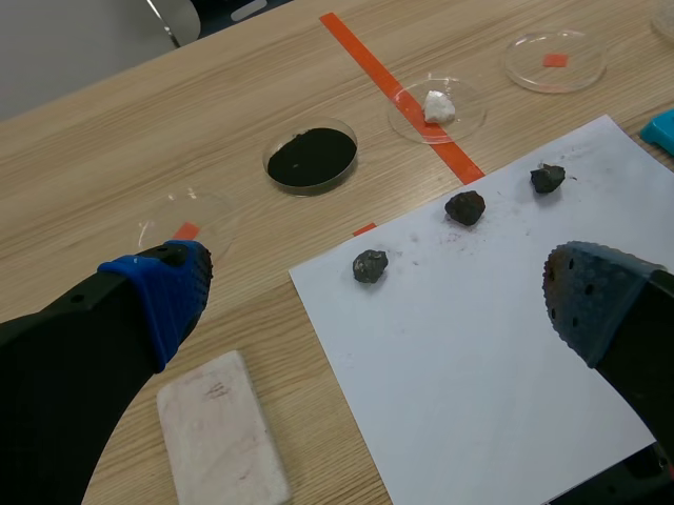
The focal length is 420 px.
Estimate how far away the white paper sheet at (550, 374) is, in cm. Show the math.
Physical size ≈ 17.5 cm
Endpoints: (477, 225), (598, 471)
Size in the image = sqrt((598 - 477)^2 + (471 - 225)^2) = 274 px
Depth = focal length * physical size / size in the image = 420 * 17.5 / 274 = 26.8 cm
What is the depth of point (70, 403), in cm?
7.0
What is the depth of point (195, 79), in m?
0.491
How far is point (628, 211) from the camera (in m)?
0.304
